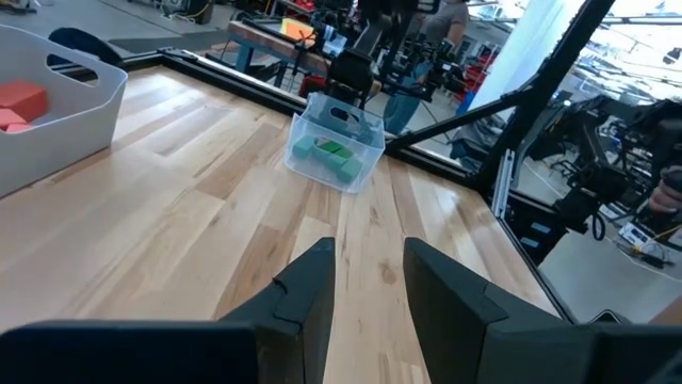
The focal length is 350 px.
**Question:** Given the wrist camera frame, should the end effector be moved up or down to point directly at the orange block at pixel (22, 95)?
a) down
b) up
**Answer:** b

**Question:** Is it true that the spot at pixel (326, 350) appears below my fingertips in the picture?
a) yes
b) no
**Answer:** a

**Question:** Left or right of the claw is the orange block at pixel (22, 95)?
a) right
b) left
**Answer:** b

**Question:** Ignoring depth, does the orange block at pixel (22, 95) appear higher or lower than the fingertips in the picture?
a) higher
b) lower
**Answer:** a

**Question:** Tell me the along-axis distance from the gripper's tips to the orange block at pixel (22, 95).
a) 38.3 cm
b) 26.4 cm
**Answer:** b

